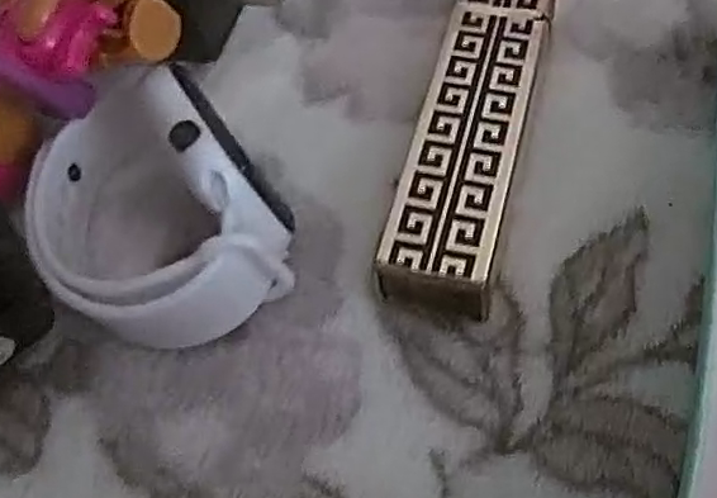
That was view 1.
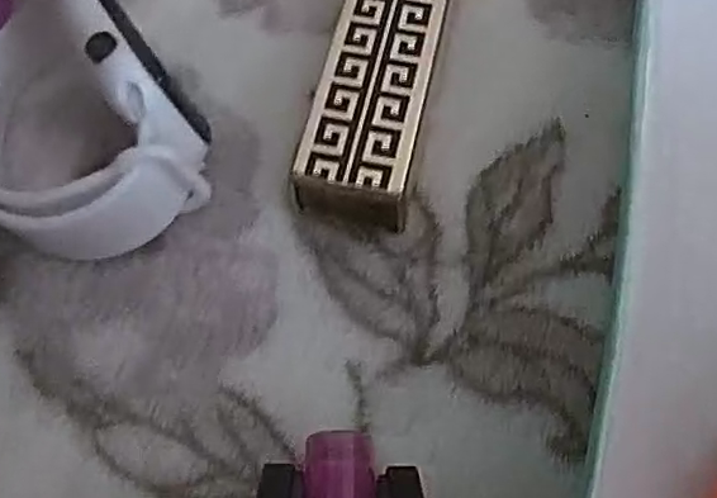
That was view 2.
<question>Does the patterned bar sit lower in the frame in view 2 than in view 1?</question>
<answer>no</answer>
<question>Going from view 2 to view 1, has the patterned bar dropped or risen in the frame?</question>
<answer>dropped</answer>
